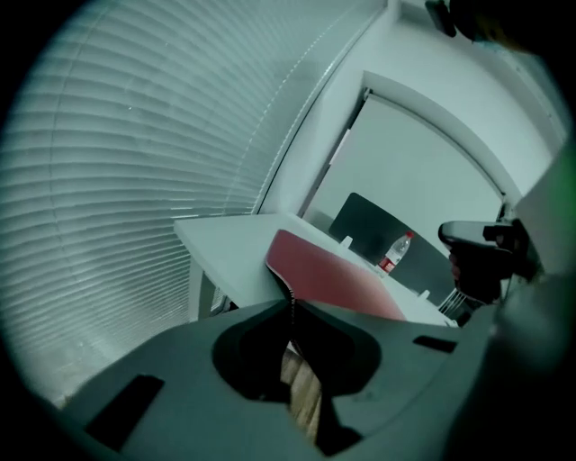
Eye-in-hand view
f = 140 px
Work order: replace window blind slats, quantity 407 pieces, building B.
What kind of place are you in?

I'm in a white-walled room with large window blinds.

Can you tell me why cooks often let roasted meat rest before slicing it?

Resting helps the meat hold on to its juices when it is cut.

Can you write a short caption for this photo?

A tilted wrist-camera view past a gripper shows furniture beside closed blinds.

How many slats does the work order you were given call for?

407 pieces

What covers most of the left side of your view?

White horizontal blinds

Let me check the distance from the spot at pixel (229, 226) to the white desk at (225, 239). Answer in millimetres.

Straight line: 58 mm.

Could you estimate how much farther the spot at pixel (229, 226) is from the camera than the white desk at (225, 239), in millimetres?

The spot at pixel (229, 226) is farther by 49 mm.

